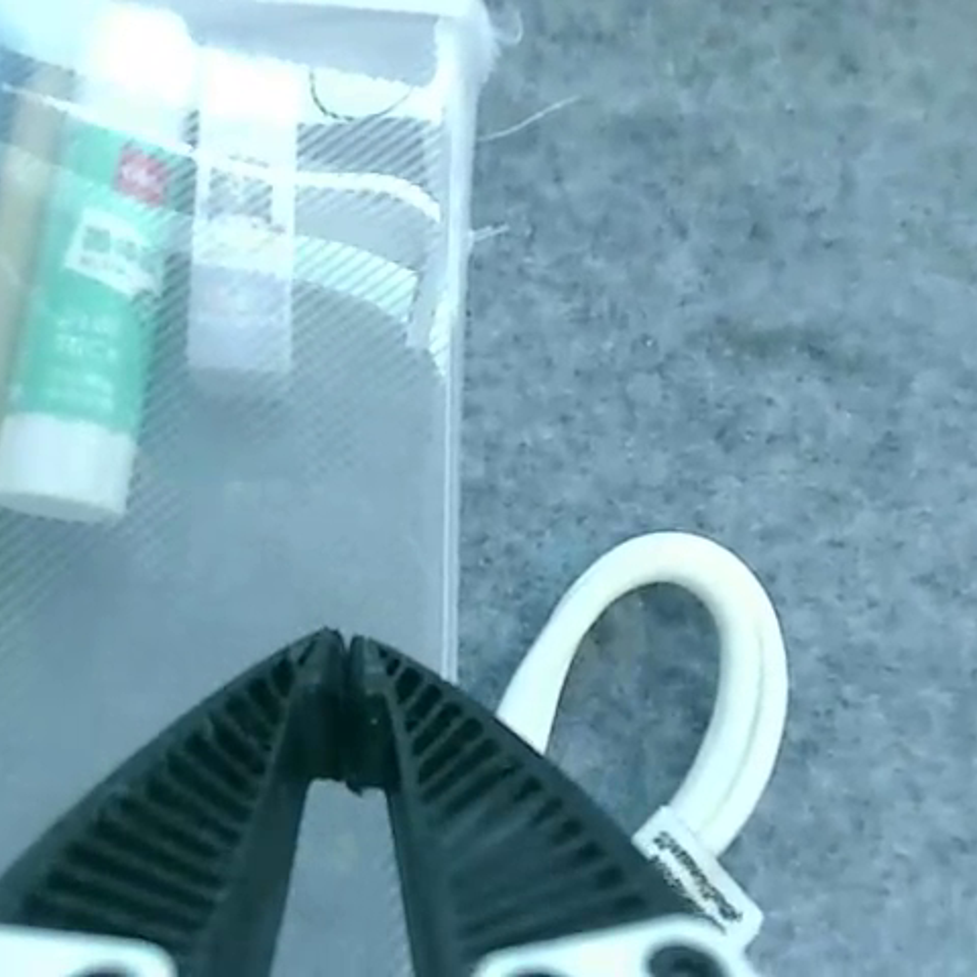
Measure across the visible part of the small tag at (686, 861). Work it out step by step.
Real size: about 2.5 cm
Endpoints: (649, 822), (755, 935)
Size in pixels = sqrt((755 - 649)^2 + (935 - 822)^2) = 155 px
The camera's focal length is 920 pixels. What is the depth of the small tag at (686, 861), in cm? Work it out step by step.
Distance from the camera = focal length * real size / size in pixels = 920 * 2.5 / 155 = 14.8 cm
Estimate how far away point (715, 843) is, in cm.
14.4
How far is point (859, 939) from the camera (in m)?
0.15
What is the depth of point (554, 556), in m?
0.15
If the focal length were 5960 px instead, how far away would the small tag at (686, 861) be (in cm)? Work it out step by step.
Distance from the camera = focal length * real size / size in pixels = 5960 * 2.5 / 155 = 96.1 cm
